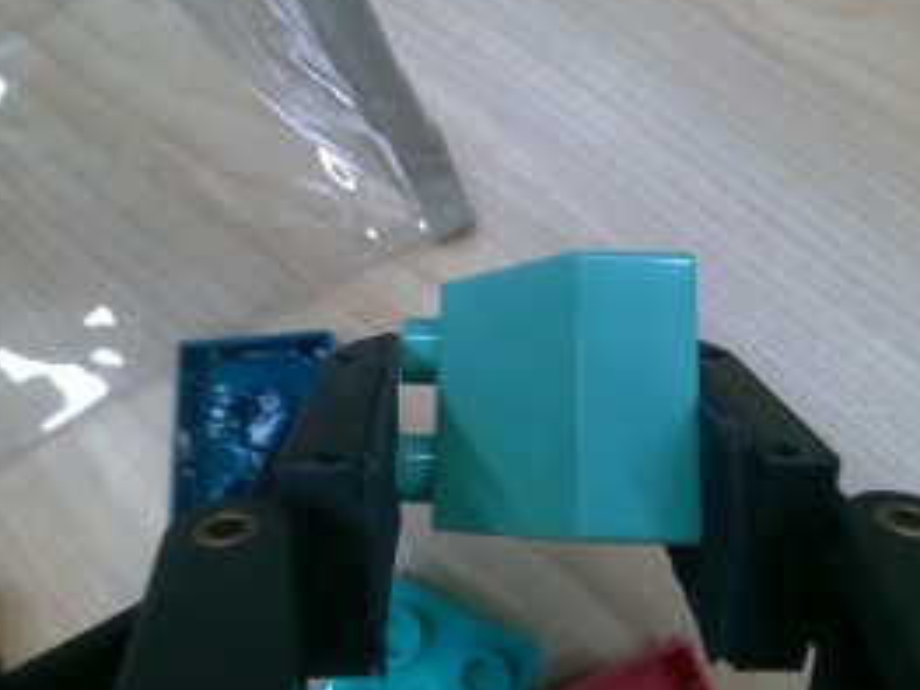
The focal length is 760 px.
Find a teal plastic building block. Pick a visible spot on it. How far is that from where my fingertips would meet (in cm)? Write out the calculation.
Where the fingertips would meet: pixel (520, 384), depth ~ 11.2 cm
Teal plastic building block: pixel (557, 348), depth ~ 8.6 cm
Forward = object depth - fingertip depth = 8.6 - 11.2 = -2.6 cm
Right of the fingertips ~ 0.2 cm
Down from the fingertips ~ -0.6 cm
Straight-line distance = sqrt(forward**2 + right**2 + down**2) = sqrt((-2.6)**2 + 0.2**2 + (-0.6)**2) = 2.7 cm
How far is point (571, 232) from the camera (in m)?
0.167
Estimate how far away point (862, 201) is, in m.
0.163
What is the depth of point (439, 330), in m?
0.104
